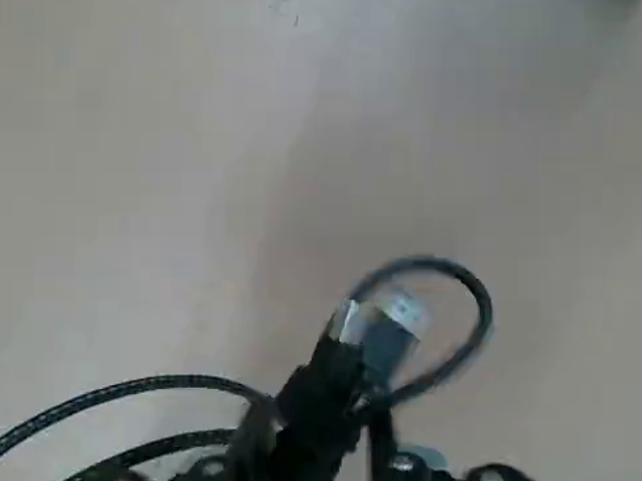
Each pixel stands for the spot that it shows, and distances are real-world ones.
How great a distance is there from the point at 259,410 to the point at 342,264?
0.24m

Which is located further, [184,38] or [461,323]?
[461,323]

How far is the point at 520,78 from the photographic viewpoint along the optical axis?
34.7 centimetres

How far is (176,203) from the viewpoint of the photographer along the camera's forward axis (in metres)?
0.38

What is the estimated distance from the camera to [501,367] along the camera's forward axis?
1.290ft

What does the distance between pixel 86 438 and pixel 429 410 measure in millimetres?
277

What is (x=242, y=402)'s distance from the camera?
0.41 meters

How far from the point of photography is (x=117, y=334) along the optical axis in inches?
15.72

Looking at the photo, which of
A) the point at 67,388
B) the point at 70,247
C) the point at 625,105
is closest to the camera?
the point at 625,105

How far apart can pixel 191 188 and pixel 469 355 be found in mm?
245

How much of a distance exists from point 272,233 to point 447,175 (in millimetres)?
134

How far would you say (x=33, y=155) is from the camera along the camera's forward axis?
37.1 cm

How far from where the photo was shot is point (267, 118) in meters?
0.36

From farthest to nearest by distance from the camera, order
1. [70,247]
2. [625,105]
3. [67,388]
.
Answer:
[67,388] → [70,247] → [625,105]

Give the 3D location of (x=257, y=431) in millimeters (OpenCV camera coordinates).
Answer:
(-16, 49, 132)

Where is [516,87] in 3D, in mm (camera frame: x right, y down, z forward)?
(137, -108, 348)

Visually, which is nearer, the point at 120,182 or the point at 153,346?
the point at 120,182

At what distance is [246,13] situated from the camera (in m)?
0.34

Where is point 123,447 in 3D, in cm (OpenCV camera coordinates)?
(-16.0, 16.8, 42.1)

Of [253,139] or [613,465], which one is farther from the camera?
[613,465]

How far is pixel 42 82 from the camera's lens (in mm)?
360

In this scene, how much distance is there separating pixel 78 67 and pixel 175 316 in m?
0.19

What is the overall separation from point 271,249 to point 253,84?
0.385 ft
